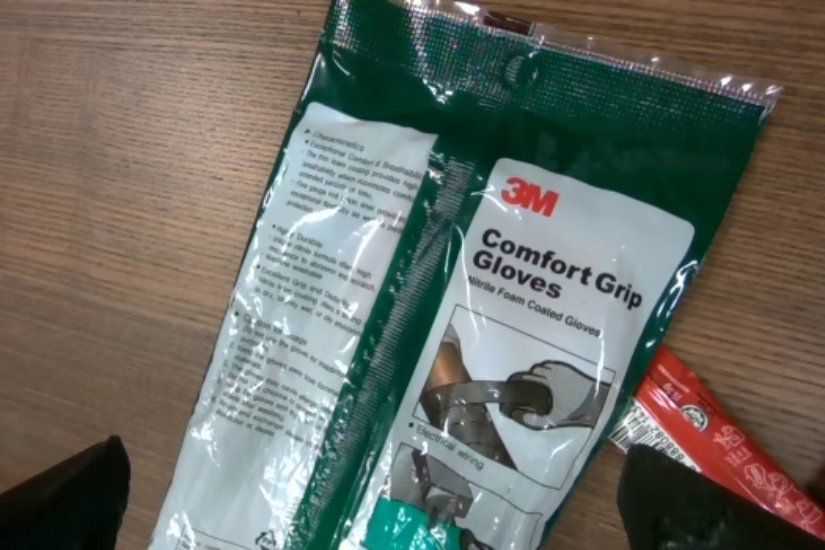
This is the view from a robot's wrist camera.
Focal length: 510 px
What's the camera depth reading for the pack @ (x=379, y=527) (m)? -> 0.163 meters.
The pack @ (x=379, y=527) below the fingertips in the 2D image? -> Yes.
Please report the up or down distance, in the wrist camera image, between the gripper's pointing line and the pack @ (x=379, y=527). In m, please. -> Down: 0.068 meters.
